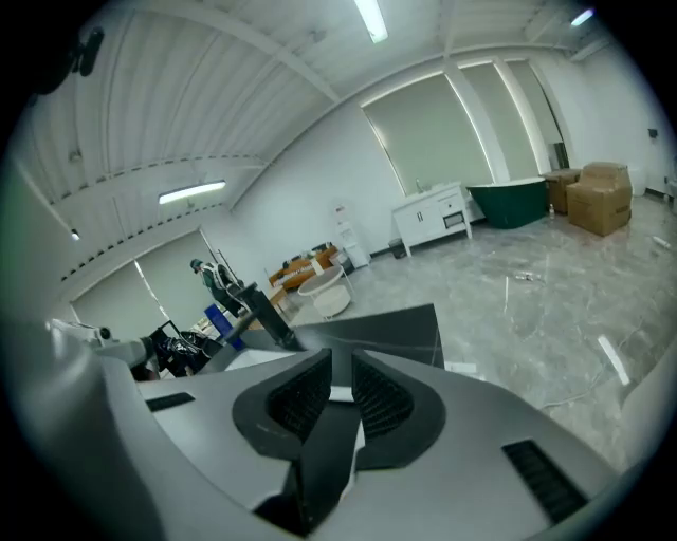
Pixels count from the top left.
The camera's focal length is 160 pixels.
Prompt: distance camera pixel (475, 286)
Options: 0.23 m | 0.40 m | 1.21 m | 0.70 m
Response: 1.21 m

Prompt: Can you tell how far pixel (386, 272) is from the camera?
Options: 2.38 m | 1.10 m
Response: 2.38 m

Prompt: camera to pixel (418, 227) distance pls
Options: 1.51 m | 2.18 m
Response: 2.18 m

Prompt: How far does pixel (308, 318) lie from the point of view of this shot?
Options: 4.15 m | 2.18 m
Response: 2.18 m

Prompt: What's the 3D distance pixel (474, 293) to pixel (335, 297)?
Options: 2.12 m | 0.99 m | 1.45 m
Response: 1.45 m

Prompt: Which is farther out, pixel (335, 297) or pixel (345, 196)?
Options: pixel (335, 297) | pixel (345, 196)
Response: pixel (345, 196)

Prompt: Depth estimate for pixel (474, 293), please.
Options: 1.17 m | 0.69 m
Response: 1.17 m

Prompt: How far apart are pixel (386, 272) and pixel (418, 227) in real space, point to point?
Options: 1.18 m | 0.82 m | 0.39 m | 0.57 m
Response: 0.82 m

